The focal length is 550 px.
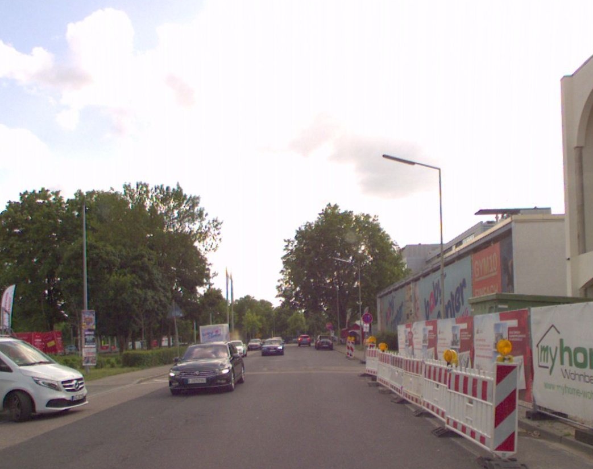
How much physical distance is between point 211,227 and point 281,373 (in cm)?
4067

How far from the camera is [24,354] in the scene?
1313cm

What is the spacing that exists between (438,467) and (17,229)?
3011 inches

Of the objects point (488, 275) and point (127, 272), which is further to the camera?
point (127, 272)

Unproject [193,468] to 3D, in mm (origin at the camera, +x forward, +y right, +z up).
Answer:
(6258, -1259, -2758)

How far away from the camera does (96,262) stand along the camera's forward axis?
166ft

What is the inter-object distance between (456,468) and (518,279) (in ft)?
77.5

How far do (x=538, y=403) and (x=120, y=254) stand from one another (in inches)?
1920

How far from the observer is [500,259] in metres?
31.2

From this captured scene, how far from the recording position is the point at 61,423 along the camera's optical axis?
10.9 metres

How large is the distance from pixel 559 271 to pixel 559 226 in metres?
2.25

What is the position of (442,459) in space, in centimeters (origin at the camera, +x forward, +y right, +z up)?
(658, 184, -278)

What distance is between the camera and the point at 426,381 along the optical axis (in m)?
10.3

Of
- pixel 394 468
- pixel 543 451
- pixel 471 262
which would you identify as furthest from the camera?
pixel 471 262

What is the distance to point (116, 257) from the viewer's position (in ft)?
172

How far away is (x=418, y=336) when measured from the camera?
19.1 metres

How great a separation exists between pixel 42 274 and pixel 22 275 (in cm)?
428

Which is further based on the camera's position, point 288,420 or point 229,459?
point 288,420

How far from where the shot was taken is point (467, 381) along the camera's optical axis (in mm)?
7591

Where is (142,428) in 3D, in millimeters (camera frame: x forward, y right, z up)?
(9407, -2763, -3393)

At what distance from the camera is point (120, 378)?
23308 millimetres

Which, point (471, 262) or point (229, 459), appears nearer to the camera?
point (229, 459)

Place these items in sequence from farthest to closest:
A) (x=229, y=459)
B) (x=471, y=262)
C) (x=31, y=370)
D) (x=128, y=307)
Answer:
1. (x=128, y=307)
2. (x=471, y=262)
3. (x=31, y=370)
4. (x=229, y=459)
